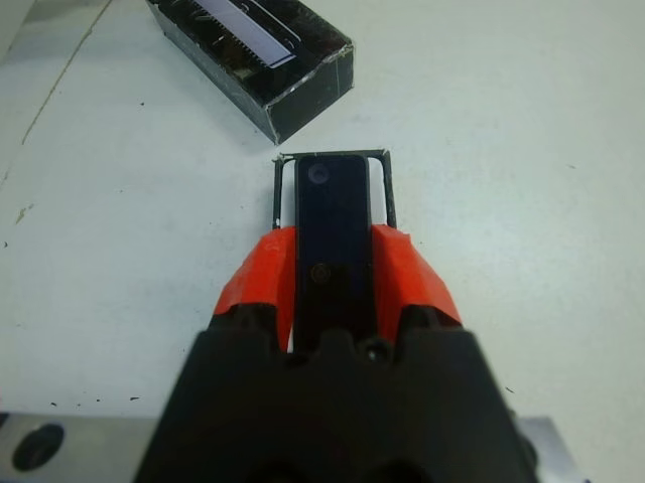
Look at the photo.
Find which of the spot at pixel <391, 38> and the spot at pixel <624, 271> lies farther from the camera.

The spot at pixel <391, 38> is further away.

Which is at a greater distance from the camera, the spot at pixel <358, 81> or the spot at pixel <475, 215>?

I'd go with the spot at pixel <358, 81>.

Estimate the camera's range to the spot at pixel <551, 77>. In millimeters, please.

Close to 152 mm.

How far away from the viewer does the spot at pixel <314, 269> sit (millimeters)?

That's 110 mm.

